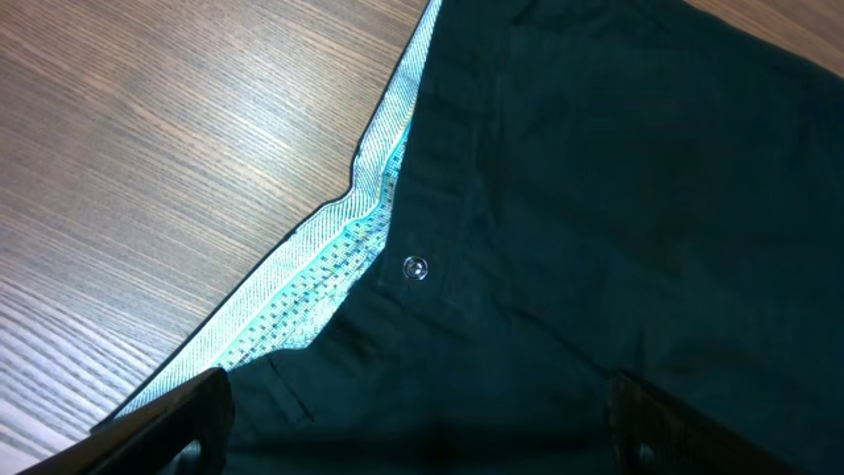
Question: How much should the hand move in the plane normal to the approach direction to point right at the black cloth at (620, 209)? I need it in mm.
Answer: Right: 132 mm, down: 36 mm

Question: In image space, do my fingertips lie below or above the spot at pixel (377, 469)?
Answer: Above

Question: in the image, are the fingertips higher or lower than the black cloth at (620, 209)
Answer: Lower

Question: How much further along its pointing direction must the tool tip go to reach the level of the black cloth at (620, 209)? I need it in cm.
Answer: 19.5 cm

